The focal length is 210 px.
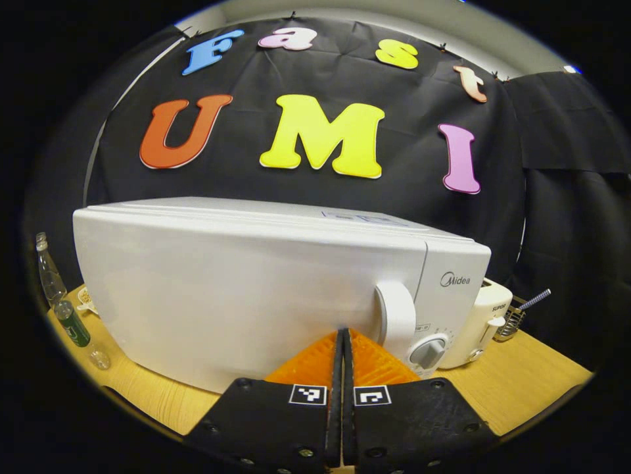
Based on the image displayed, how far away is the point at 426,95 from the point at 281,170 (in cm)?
66.6

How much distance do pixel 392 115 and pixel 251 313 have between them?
29.94 inches

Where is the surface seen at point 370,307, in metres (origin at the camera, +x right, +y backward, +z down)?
(0.036, -0.131, 0.055)

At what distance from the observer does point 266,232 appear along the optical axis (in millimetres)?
118

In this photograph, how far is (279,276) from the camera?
0.402 ft

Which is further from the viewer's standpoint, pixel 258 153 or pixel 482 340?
pixel 258 153

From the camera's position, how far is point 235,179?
1.840ft

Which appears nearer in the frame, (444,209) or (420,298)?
(420,298)

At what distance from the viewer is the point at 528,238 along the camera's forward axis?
588 mm

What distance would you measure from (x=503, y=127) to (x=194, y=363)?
1331 millimetres

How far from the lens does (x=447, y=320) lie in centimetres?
14.1

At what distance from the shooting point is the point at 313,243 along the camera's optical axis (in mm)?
120

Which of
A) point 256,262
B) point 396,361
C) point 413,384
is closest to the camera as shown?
point 413,384

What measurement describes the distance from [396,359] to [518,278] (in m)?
1.048

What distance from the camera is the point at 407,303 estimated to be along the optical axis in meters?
0.117

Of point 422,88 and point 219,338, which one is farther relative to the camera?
point 422,88

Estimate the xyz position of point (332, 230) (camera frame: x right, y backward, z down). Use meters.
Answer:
(0.010, -0.127, -0.004)

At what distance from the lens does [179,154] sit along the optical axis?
1.684 feet

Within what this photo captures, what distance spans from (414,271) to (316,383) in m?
0.101

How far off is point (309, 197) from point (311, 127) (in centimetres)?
25.5

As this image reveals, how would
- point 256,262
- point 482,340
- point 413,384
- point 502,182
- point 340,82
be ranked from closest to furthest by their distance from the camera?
point 413,384
point 256,262
point 482,340
point 340,82
point 502,182

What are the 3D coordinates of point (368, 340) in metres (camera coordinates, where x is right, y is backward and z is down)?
(0.032, -0.117, 0.076)

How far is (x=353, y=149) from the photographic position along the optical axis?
59.0 cm
